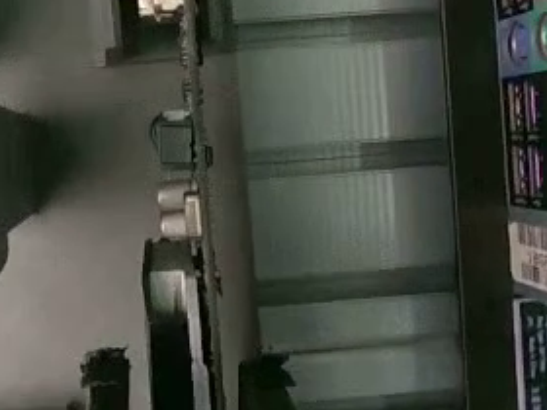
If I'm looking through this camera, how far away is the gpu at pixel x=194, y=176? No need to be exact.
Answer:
The z-distance from the camera to the gpu at pixel x=194, y=176 is 16 cm.
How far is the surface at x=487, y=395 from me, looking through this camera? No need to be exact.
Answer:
By my estimate, the surface at x=487, y=395 is 24 cm from the camera.
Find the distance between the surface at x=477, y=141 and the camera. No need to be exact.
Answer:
The z-distance from the camera to the surface at x=477, y=141 is 23 cm.
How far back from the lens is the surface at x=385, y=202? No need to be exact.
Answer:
The surface at x=385, y=202 has a depth from the camera of 25 cm.
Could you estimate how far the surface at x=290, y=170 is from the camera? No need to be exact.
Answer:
In camera coordinates, the surface at x=290, y=170 has a depth of 24 cm.
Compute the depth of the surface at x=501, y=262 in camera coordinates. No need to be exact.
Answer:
Measured from the camera, the surface at x=501, y=262 is 24 cm away.
